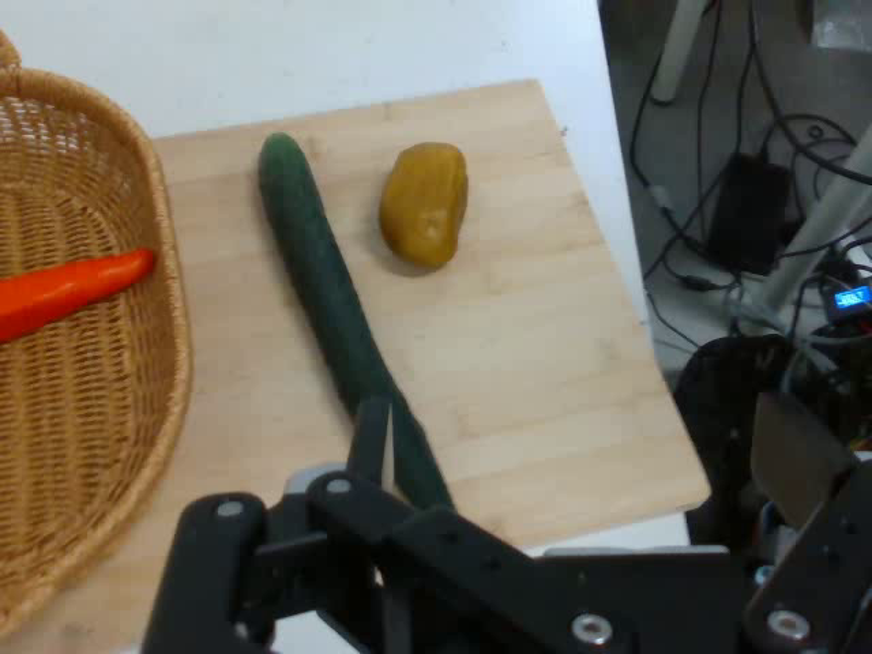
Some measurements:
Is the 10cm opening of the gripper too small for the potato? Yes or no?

No

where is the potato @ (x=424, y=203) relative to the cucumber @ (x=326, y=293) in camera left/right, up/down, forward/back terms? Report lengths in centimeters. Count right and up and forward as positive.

(6.2, 6.0, 2.0)

